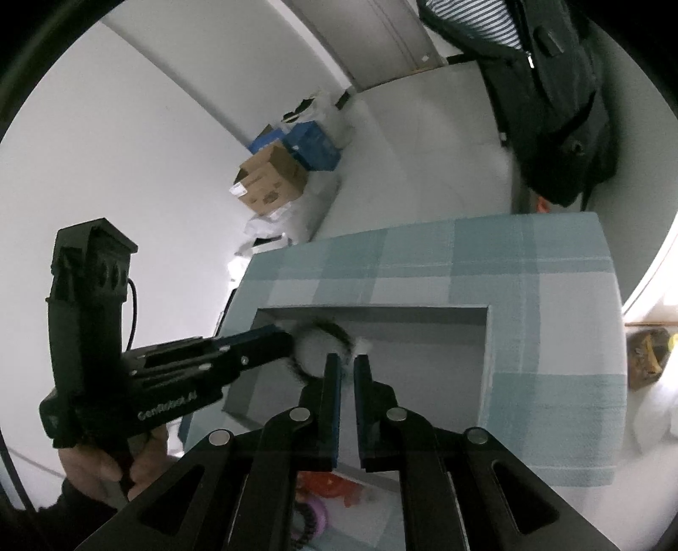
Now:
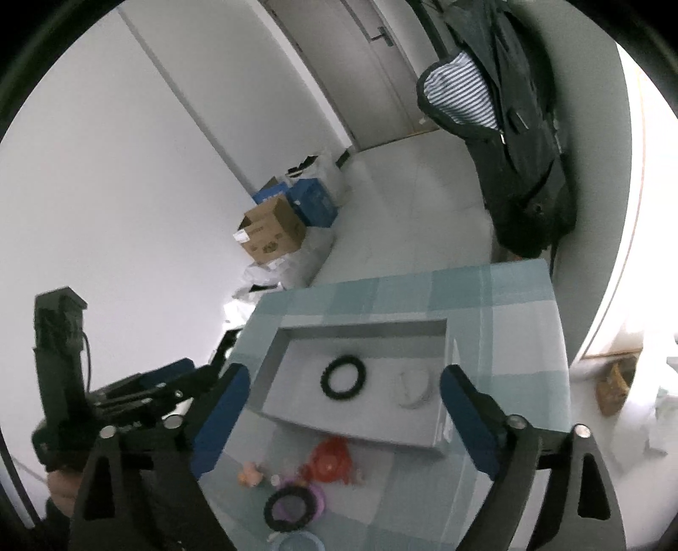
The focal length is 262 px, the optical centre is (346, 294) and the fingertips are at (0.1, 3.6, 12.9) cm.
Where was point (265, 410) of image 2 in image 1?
[249, 415]
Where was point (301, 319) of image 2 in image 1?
[291, 289]
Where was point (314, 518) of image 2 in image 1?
[315, 535]
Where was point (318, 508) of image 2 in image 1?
[319, 525]
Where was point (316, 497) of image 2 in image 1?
[316, 514]
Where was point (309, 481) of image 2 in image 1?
[308, 495]
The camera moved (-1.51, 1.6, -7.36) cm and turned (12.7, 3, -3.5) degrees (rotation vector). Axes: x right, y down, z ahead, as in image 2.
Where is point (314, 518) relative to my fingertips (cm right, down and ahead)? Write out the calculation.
Match in image 1: (315, 535)
Lens distortion: too large to triangulate
Depth ≈ 16.2 cm
Right of the camera ≈ -2.8 cm
Down from the camera ≈ 19.3 cm
From the fingertips = (right, down, depth) - fingertips = (-2.8, 19.3, 16.2) - (0.1, 3.6, 12.9) = (-2.9, 15.7, 3.3) cm
Between the fingers? no
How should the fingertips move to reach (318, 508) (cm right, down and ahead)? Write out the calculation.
Match in image 1: (319, 525)
Lens distortion: too large to triangulate
Depth ≈ 17.3 cm
Right of the camera ≈ -2.5 cm
Down from the camera ≈ 18.9 cm
From the fingertips = (right, down, depth) - fingertips = (-2.5, 18.9, 17.3) - (0.1, 3.6, 12.9) = (-2.6, 15.3, 4.4) cm
Between the fingers? no
